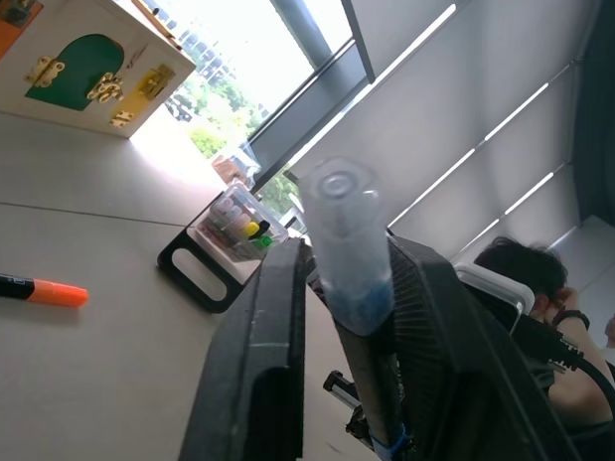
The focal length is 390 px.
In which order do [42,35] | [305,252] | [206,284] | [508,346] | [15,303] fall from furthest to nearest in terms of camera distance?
[206,284]
[42,35]
[15,303]
[305,252]
[508,346]

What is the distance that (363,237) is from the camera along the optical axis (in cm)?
7.0

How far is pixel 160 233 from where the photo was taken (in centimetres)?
37.3

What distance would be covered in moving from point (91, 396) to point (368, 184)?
0.620 feet

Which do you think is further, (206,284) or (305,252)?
(206,284)

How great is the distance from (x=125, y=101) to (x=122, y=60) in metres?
0.07

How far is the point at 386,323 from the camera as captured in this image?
7.7 cm

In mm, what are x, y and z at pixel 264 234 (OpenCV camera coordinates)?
(-43, 5, 394)

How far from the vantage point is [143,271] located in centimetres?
30.6

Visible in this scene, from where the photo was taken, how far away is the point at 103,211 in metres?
0.32

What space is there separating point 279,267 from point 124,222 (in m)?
0.31

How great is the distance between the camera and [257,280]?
72mm

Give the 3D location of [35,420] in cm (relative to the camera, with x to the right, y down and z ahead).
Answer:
(-11.3, 7.9, 16.0)

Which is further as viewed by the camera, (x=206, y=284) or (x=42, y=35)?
(x=206, y=284)

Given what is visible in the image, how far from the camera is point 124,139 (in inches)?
18.87

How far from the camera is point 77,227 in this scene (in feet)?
0.92

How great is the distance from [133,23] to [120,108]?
0.12 meters

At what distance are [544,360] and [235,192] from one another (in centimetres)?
31.6

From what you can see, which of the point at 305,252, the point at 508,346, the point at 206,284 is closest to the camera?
the point at 508,346

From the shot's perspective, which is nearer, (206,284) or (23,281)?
(23,281)

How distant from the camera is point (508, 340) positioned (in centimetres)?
6.1

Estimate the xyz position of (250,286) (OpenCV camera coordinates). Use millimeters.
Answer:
(-10, 10, 71)

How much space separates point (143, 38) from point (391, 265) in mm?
357
